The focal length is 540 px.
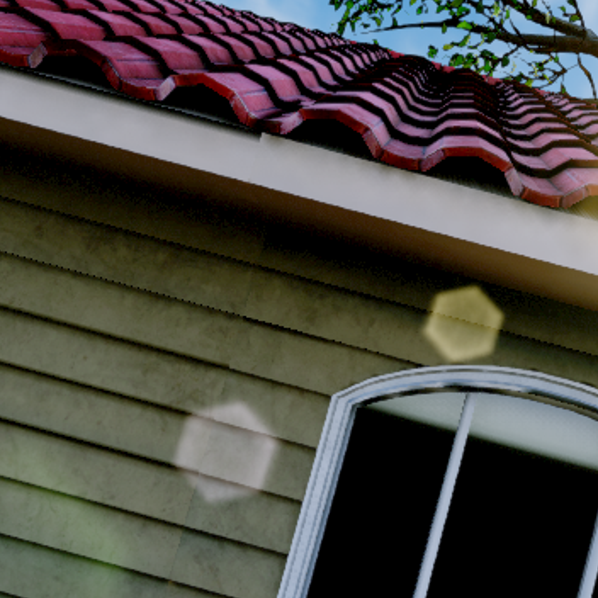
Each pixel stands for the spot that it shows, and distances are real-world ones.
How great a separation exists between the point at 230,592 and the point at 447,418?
1276mm

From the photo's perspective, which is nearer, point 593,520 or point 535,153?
point 593,520

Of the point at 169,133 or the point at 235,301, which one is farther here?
the point at 235,301

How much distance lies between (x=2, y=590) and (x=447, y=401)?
221cm

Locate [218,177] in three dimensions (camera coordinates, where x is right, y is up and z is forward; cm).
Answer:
(-30, 45, 226)

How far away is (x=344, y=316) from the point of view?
8.36 feet

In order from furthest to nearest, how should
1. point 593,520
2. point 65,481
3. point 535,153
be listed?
point 535,153 → point 65,481 → point 593,520

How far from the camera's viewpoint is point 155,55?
8.78 ft

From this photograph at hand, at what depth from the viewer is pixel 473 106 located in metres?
3.20

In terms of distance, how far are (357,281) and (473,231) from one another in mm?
655

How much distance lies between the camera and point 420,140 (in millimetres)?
2493

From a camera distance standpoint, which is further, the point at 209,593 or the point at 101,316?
the point at 101,316

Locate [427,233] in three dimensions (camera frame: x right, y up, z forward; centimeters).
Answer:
(51, 25, 213)

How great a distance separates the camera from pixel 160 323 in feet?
8.67

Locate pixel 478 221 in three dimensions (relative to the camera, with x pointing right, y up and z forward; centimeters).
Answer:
(69, 29, 207)

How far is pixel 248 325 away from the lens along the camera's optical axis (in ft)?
8.52

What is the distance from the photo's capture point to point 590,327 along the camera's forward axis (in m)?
2.40

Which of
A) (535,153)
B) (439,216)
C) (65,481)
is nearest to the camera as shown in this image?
(439,216)

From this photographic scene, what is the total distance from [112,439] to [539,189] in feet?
7.03

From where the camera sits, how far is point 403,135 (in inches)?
98.6

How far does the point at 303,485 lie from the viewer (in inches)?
95.0

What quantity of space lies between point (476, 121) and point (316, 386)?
152 centimetres

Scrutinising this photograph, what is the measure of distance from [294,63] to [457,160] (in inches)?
49.0
